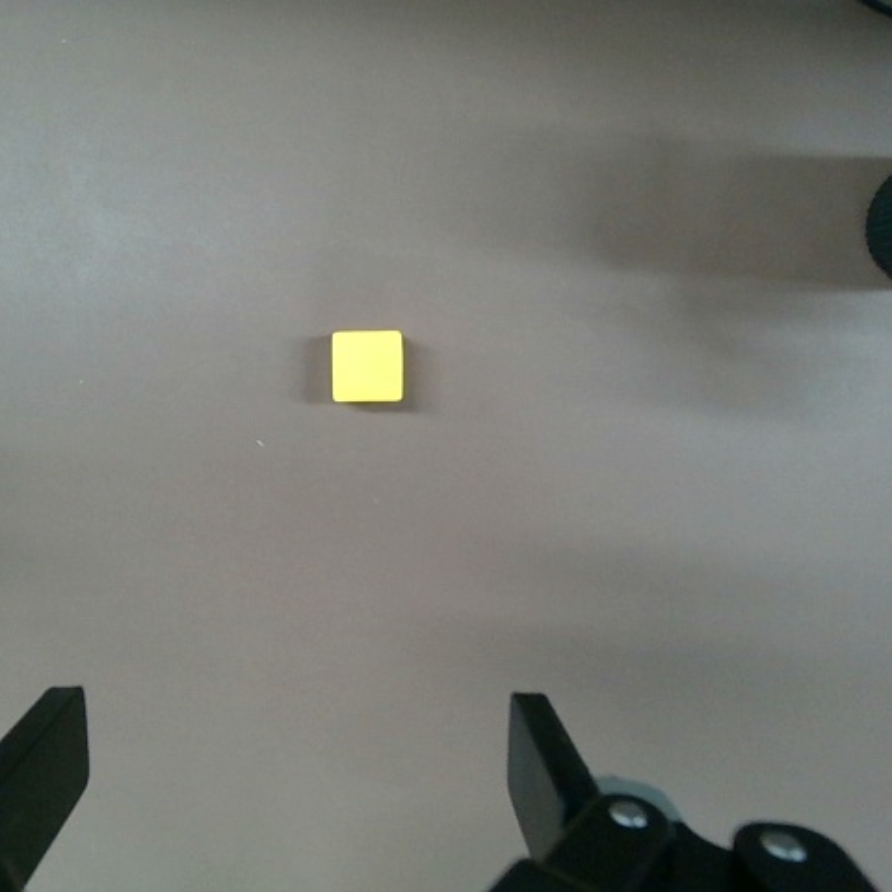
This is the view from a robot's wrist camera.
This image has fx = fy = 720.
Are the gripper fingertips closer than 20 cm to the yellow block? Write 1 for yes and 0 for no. 0
